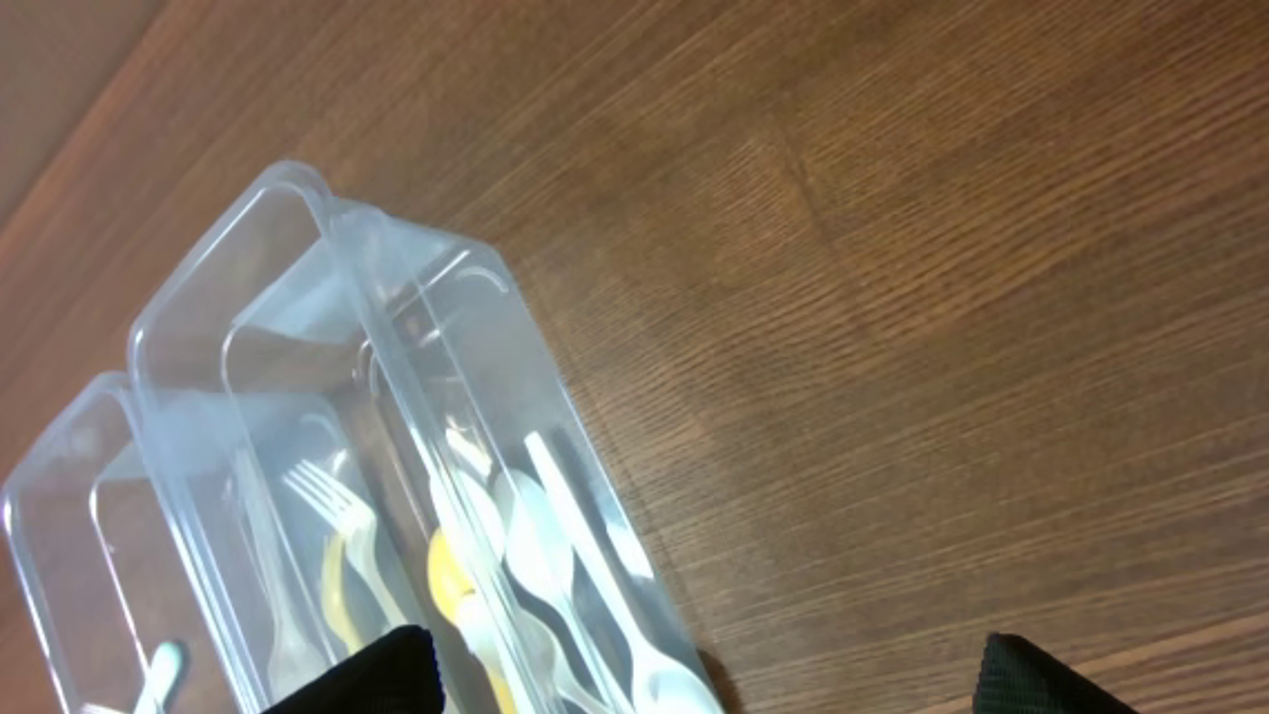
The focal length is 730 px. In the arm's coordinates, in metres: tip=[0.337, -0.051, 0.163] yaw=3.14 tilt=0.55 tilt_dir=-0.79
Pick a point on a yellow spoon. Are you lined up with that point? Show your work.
Yellow spoon: at (453, 590)
Going straight down, the gripper lands at: (908, 478)
Offset right in the image ≈ -0.207 m
Offset up in the image ≈ -0.065 m
Image right, in the arm's axes = (cos(yaw), sin(yaw)) = (cos(3.14), sin(3.14)) = (-1.000, 0.002)
Image up, in the arm's axes = (-sin(yaw), cos(yaw)) = (-0.002, -1.000)
Move = offset right * image right + offset up * image up = -0.207 * (-1.000, 0.002) + (-0.065) * (-0.002, -1.000) = (0.207, 0.065) m
Goal = tip + move = (0.337, -0.051) + (0.207, 0.065) = (0.544, 0.014) m
Distance to move = sqrt(0.207^2 + 0.065^2) = 0.217 m
Lined up (within 0.02 m)? 0.217 >= 0.02, so no
